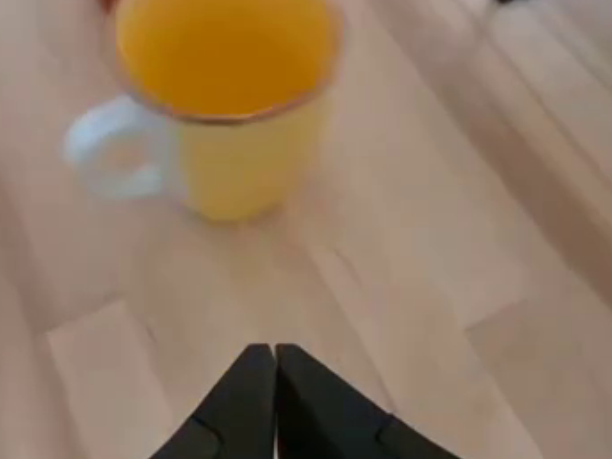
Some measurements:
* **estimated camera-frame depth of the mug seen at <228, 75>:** 259 mm
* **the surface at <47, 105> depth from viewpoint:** 315 mm
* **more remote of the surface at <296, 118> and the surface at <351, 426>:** the surface at <296, 118>
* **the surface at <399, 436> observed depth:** 71 mm
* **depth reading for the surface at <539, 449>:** 261 mm
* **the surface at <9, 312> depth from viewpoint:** 259 mm
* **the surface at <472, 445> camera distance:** 258 mm
